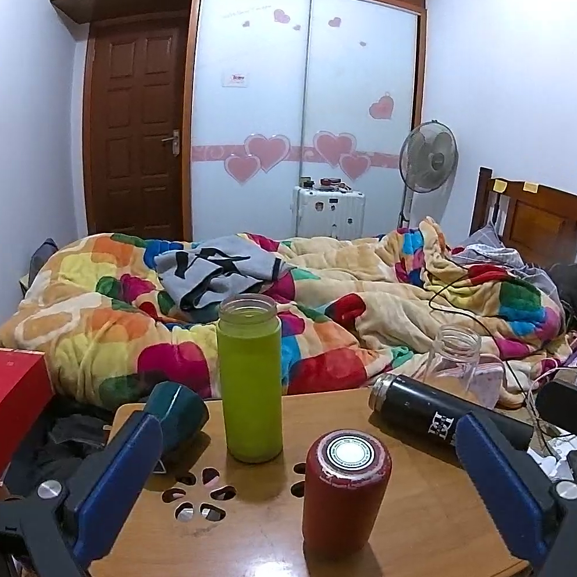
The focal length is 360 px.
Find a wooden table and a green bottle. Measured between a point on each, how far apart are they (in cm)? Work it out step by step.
Wooden table: at (426, 571), depth ~ 25.4 cm
Green bottle: at (250, 379), depth ~ 33.2 cm
Gap across the image ~ 24.0 cm
Depth gap = 33.2 - 25.4 = 7.8 cm
Straight-line distance = sqrt(gap across the image**2 + depth gap**2) = sqrt(24.0**2 + 7.8**2) = 25.2 cm
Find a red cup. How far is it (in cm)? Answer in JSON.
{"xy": [346, 499], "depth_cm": 21.8}
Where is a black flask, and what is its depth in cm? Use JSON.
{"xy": [444, 417], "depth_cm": 38.8}
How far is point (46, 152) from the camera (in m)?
1.73
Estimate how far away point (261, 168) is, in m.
2.15
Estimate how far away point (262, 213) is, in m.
2.27
